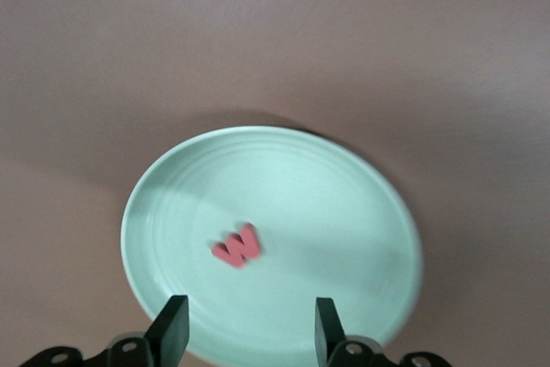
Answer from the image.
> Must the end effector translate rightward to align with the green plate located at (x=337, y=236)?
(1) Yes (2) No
1
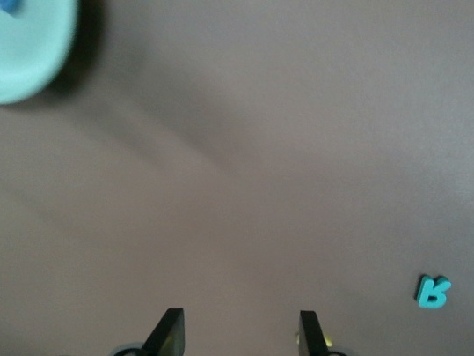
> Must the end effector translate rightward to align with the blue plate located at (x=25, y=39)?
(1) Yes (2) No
2
